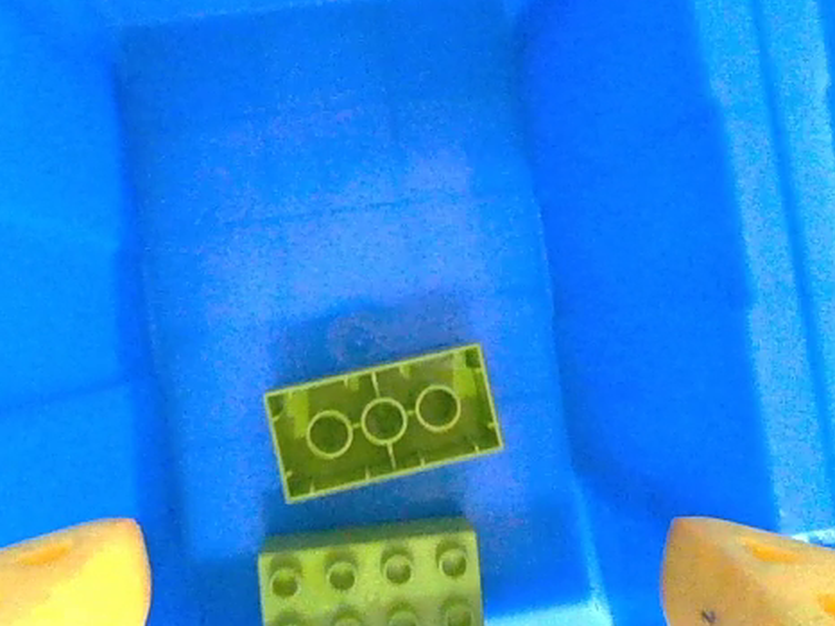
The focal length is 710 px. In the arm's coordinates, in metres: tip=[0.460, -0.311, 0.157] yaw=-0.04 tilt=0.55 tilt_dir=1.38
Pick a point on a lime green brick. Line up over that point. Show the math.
Lime green brick: at (391, 585)
Where the gripper would land: (366, 446)
Gap right in the image ≈ 0.007 m
Gap up in the image ≈ -0.039 m
Image right, in the arm's axes = (cos(yaw), sin(yaw)) = (cos(-0.04), sin(-0.04)) = (0.999, -0.040)
Image up, in the arm's axes = (-sin(yaw), cos(yaw)) = (0.040, 0.999)
Move = gap right × image right + gap up × image up = 0.007 × (0.999, -0.040) + (-0.039) × (0.040, 0.999) = (0.005, -0.039) m
Target = tip + move = (0.460, -0.311) + (0.005, -0.039) = (0.465, -0.350) m
Distance to move = √(0.005² + (-0.039)²) = 0.039 m
Lined up before moving (within 0.02 m)? 0.039 ≥ 0.02, so no
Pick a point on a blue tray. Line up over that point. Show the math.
Blue tray: at (203, 135)
Where the gripper would land: (366, 446)
Gap right in the image ≈ -0.051 m
Gap up in the image ≈ 0.096 m
Image right, in the arm's axes = (cos(yaw), sin(yaw)) = (cos(-0.04), sin(-0.04)) = (0.999, -0.040)
Image up, in the arm's axes = (-sin(yaw), cos(yaw)) = (0.040, 0.999)
Move = gap right × image right + gap up × image up = -0.051 × (0.999, -0.040) + 0.096 × (0.040, 0.999) = (-0.047, 0.098) m
Target = tip + move = (0.460, -0.311) + (-0.047, 0.098) = (0.413, -0.213) m
Distance to move = √((-0.047)² + 0.098²) = 0.109 m
Lined up before moving (within 0.02 m)? 0.109 ≥ 0.02, so no
